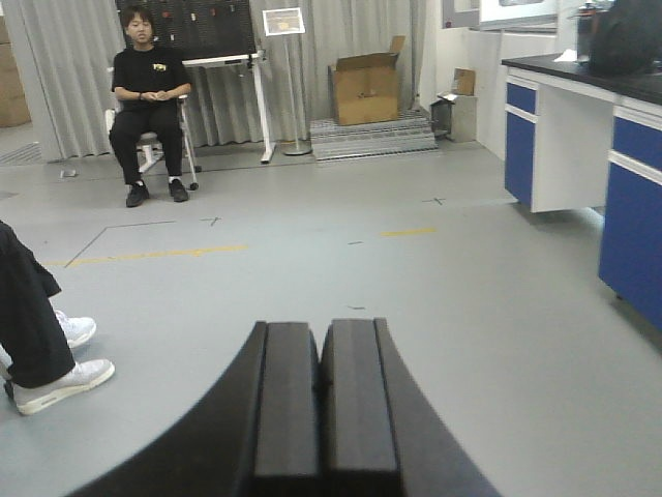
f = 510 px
Prompt: Does the point at (448, 372) appear closer to the camera than the point at (441, 148) in this picture? (yes/no)
Response: Yes

Prompt: Who's closer to the camera, the point at (366, 457) or the point at (549, 65)?
Response: The point at (366, 457)

Prompt: the point at (582, 300) vs the point at (80, 289), which is further away
Response: The point at (80, 289)

Prompt: Checking: how far is the point at (631, 163) from my camera right now? (in meters)
Response: About 1.58 metres

